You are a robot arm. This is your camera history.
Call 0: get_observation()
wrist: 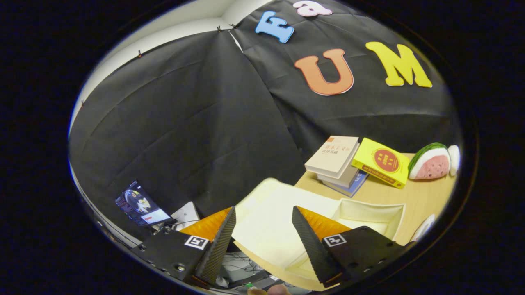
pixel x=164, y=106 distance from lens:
57.7 centimetres
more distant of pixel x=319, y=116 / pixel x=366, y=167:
Pixel x=319, y=116
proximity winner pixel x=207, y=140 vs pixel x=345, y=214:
Pixel x=345, y=214
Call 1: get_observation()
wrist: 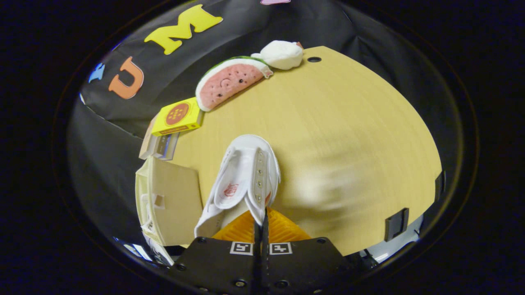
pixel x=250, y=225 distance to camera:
10.2 centimetres
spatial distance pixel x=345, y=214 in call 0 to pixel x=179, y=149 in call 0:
88.4 centimetres
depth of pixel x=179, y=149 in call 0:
67.9 centimetres
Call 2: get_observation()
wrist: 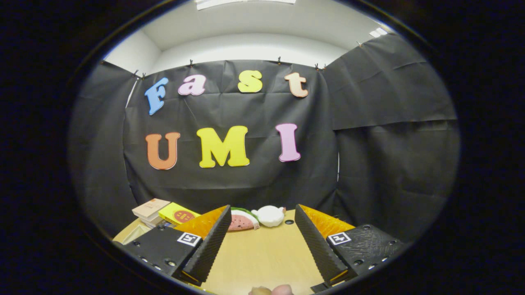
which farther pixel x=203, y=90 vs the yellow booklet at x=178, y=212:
Pixel x=203, y=90
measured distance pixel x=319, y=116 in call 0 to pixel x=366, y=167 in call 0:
49.2 centimetres
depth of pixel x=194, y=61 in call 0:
59.4 centimetres
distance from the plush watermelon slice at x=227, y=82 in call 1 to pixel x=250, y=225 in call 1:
45.5 centimetres
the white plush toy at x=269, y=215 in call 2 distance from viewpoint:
60.5 centimetres
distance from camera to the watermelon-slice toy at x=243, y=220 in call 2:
58.1 centimetres
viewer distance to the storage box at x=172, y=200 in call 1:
24.2 centimetres
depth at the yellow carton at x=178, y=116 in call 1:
45.8 centimetres
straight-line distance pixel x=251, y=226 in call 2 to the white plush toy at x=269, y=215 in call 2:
11.9 centimetres
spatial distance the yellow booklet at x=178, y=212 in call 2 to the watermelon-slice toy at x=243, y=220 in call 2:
38.9 centimetres
